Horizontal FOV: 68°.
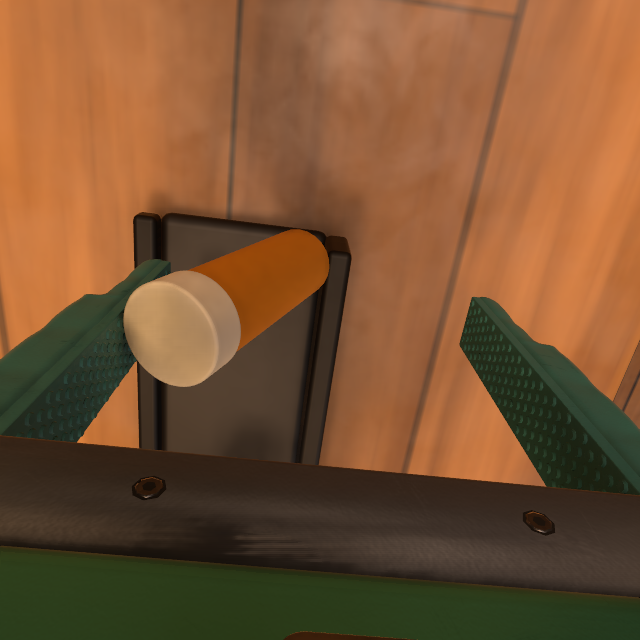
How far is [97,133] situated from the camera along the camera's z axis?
0.796 feet

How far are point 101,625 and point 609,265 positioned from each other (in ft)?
0.983

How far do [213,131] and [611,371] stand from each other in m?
0.277

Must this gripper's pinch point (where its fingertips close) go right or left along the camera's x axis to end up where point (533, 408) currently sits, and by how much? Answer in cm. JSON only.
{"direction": "right", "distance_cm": 6.5}

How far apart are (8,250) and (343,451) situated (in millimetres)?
236

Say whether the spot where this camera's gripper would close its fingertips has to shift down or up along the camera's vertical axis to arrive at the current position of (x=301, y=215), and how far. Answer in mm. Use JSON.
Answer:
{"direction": "up", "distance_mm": 50}

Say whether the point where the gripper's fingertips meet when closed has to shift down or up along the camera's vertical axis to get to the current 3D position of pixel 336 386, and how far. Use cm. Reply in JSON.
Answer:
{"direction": "down", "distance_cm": 4.9}

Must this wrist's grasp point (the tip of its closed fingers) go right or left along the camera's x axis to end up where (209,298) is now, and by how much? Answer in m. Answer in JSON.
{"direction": "left", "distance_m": 0.033}

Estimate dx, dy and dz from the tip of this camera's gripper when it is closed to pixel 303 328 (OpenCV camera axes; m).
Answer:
(-0.010, 0.012, 0.066)

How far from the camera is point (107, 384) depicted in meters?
0.142

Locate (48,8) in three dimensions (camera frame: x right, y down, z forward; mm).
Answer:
(-126, -144, 221)

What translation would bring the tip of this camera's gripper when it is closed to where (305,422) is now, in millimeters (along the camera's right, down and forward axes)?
(-8, 63, 54)

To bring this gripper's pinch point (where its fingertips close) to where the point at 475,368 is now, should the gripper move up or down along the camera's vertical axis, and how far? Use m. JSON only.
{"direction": "down", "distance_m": 0.026}

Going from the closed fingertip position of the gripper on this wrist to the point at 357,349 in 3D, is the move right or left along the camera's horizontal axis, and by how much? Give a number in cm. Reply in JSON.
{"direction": "right", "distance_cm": 2.3}

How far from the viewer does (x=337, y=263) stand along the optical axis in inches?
8.85

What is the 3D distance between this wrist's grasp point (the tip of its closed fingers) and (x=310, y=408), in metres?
0.073

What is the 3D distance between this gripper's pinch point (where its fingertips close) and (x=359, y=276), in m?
0.073

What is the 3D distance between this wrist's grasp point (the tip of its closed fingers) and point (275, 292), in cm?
3.9

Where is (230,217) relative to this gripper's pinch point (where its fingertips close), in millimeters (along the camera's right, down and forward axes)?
(-49, -49, 52)

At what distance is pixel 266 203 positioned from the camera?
25.8cm
